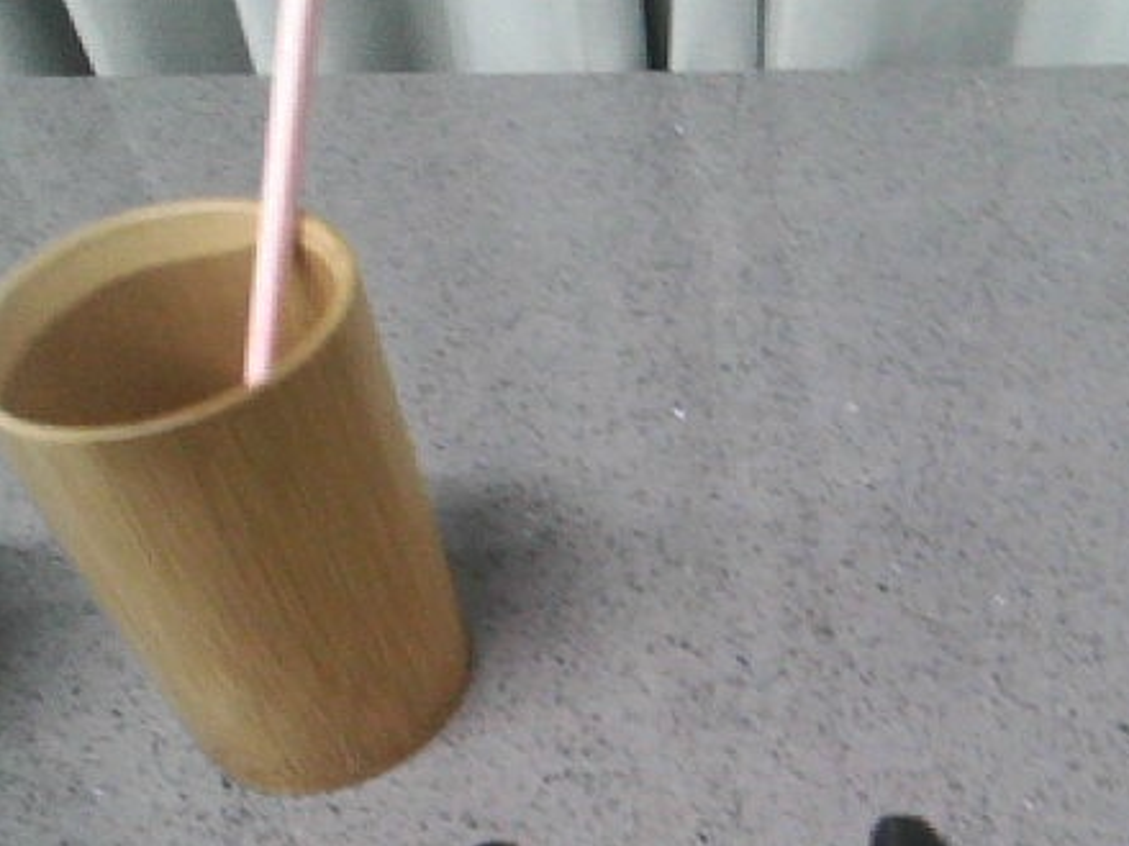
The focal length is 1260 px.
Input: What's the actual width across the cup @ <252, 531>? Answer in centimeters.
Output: 7.7 centimeters
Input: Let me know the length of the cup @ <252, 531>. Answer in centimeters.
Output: 14.7 centimeters
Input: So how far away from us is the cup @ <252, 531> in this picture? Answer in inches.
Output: 10.3 inches
